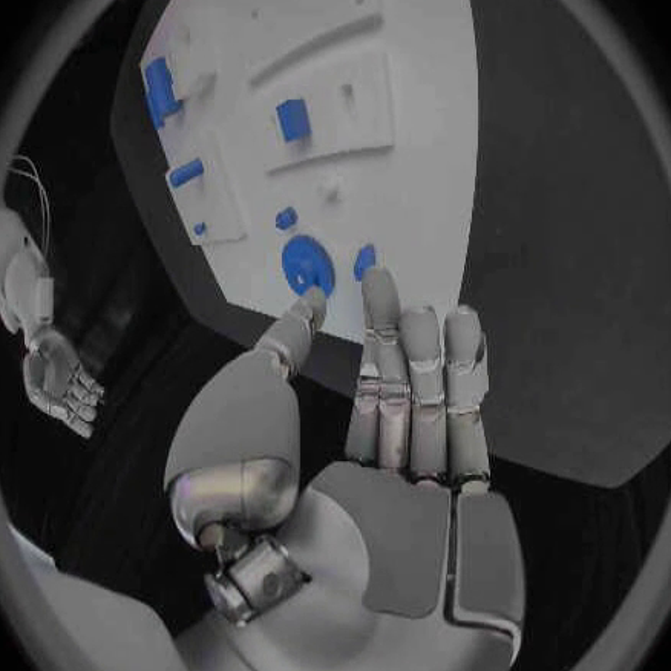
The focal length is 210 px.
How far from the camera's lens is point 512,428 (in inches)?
7.79

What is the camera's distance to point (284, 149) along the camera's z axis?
0.456 feet

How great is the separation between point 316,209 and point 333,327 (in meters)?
0.116

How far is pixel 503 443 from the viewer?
22.1 cm

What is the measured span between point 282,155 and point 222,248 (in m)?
0.181

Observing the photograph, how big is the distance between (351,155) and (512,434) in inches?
12.57

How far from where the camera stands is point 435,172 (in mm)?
107

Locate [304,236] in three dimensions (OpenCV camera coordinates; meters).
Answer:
(-0.030, -0.075, 0.187)

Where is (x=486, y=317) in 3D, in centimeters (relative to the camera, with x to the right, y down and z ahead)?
(13.2, -1.3, 15.1)

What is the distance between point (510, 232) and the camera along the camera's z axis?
0.104 meters

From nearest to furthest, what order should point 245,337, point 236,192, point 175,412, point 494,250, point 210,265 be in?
point 494,250
point 236,192
point 210,265
point 245,337
point 175,412

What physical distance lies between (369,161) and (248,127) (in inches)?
4.65

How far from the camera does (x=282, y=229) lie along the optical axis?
0.582 ft

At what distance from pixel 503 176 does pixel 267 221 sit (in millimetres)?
212

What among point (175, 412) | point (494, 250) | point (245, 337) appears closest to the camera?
point (494, 250)

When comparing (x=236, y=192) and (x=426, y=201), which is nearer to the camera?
(x=426, y=201)

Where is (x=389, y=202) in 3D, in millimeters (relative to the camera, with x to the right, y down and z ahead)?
(39, -77, 135)

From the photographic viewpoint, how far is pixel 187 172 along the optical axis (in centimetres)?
16.3

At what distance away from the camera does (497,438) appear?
22.3 cm

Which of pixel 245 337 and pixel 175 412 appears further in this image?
pixel 175 412

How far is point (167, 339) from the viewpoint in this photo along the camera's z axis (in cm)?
103.6

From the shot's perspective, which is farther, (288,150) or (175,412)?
(175,412)

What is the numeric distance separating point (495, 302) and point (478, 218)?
0.060 m
